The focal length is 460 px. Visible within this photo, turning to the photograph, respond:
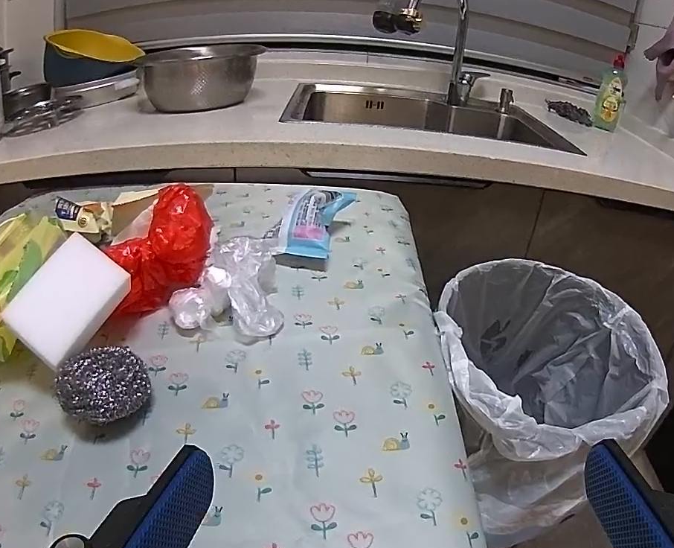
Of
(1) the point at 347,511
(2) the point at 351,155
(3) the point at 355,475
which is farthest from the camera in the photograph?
(2) the point at 351,155

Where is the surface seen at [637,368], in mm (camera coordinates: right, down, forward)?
(319, 96, 410)

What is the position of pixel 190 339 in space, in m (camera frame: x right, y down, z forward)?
(-0.129, 0.054, 0.386)

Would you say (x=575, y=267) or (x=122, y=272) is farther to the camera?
(x=575, y=267)

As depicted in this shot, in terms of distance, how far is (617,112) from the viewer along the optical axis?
1.013 m

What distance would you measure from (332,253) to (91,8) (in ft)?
3.782

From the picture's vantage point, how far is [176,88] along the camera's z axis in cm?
79.1

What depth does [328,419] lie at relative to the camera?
0.316 metres

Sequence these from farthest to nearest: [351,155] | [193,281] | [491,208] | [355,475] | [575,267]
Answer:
1. [575,267]
2. [491,208]
3. [351,155]
4. [193,281]
5. [355,475]

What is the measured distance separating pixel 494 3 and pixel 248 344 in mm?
1149

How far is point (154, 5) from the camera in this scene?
104.1 cm

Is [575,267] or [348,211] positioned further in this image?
[575,267]

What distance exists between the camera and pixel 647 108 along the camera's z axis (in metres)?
1.023

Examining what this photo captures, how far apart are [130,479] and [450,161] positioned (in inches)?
23.49

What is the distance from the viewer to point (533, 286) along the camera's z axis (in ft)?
1.675

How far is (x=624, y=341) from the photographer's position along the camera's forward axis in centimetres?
43.6

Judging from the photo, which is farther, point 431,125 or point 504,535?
point 431,125

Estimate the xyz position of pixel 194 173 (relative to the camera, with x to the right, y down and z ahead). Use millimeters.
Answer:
(-224, -159, 688)

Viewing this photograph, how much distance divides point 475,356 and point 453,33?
0.945 metres

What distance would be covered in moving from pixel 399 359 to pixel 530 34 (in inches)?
45.13

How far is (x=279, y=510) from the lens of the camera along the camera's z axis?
0.834 feet

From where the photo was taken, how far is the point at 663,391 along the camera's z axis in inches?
13.98

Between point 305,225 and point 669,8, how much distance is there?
1.212 metres
